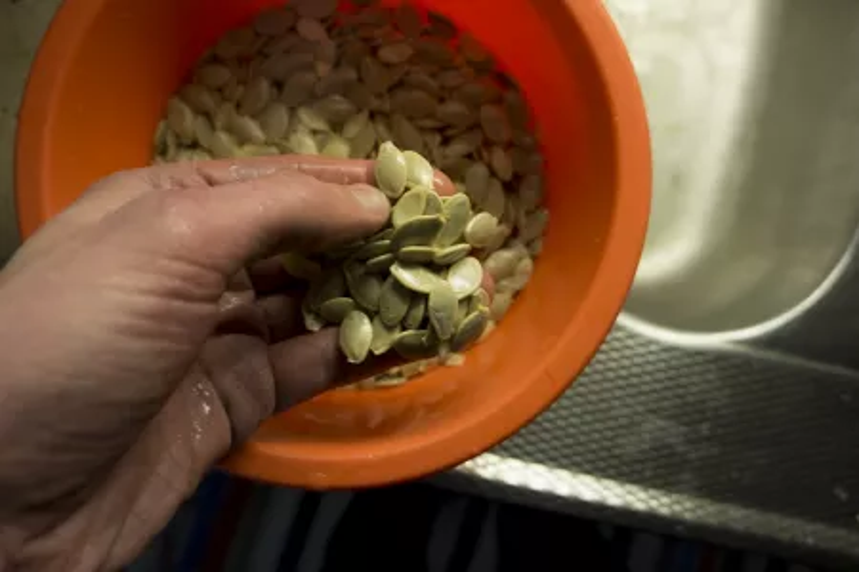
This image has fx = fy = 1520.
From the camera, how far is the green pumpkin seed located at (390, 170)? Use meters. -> 0.492 metres.
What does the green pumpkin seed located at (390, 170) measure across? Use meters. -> 0.010 metres.
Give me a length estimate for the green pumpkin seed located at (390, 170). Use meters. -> 0.018 metres.
